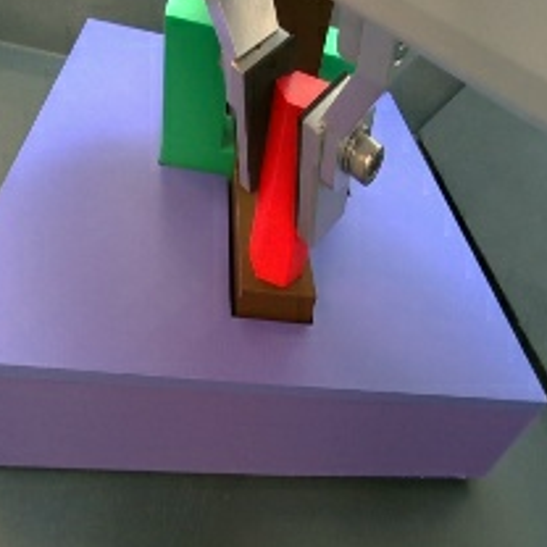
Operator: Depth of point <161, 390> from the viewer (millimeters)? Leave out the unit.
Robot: 141
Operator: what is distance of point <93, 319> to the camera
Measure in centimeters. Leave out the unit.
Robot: 14.4
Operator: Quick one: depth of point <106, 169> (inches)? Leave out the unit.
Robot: 7.7
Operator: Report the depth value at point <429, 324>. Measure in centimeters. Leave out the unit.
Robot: 18.1
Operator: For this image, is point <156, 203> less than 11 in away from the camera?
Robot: Yep
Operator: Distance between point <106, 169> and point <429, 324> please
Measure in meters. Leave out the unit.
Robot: 0.159
